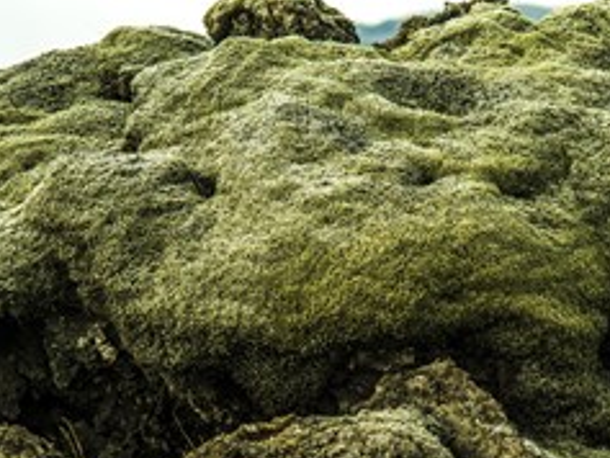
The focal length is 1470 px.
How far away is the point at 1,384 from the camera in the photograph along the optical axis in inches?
686

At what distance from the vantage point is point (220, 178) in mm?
18248

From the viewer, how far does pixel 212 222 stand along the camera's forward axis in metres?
17.4

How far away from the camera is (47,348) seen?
1754 cm

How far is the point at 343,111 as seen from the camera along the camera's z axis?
19.4 m

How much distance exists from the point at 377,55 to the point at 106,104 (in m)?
4.52

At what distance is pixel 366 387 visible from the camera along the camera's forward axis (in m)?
15.7

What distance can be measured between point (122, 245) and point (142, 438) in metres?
2.28

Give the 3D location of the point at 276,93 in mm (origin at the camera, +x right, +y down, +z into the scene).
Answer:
(-368, -1776, 19526)

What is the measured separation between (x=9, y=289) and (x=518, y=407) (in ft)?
20.4

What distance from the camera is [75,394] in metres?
17.4

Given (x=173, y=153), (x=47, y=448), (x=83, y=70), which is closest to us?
(x=47, y=448)

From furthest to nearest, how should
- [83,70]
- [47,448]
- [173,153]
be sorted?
1. [83,70]
2. [173,153]
3. [47,448]

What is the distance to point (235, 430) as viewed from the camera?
14.7 m

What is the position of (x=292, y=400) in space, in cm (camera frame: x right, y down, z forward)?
(-14, 186, 1591)

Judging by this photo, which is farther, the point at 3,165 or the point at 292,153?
the point at 3,165

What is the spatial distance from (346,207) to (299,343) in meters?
1.97

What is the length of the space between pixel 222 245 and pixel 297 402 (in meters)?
2.18

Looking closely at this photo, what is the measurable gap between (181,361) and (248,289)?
1.09m

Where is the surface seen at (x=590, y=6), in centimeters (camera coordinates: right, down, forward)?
(465, -362, 2396)

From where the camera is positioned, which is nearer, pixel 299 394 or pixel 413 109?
pixel 299 394

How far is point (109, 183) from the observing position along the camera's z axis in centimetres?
1825

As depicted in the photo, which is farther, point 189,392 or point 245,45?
point 245,45
